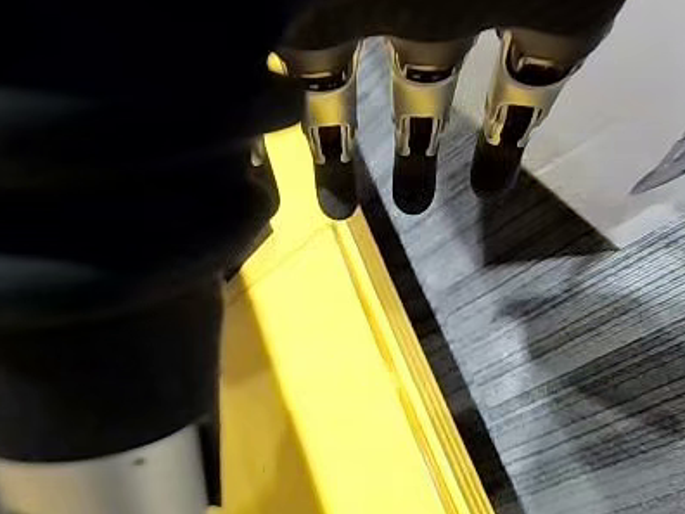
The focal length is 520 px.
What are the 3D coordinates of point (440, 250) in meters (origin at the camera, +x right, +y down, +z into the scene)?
(0.109, -0.007, 0.576)

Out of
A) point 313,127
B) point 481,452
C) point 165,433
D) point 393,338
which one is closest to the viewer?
point 165,433

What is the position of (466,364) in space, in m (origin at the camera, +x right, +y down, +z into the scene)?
(0.134, 0.117, 0.553)

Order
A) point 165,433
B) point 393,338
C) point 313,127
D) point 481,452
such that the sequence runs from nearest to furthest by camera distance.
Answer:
point 165,433 < point 313,127 < point 393,338 < point 481,452

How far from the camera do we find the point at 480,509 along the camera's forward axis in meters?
0.370

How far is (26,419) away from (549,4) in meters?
0.074

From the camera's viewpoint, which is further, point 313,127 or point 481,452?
point 481,452

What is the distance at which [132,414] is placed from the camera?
57mm

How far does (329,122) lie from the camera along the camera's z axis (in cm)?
13.2

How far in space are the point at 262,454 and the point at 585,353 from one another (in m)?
0.319

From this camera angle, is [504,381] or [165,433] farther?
[504,381]

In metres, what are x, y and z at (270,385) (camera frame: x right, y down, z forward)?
(-0.062, 0.112, 0.453)

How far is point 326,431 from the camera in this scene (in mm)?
419

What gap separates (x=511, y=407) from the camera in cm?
52.2

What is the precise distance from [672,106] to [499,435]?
393 mm

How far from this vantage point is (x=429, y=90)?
12.4cm

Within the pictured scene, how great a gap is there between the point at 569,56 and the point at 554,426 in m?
0.488

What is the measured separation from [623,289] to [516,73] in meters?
0.449

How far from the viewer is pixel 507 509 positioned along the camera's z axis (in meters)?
0.515

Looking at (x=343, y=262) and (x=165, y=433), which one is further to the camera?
(x=343, y=262)

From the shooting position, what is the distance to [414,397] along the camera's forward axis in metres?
0.391

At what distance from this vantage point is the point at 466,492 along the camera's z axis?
1.211 ft

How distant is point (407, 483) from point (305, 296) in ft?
0.553
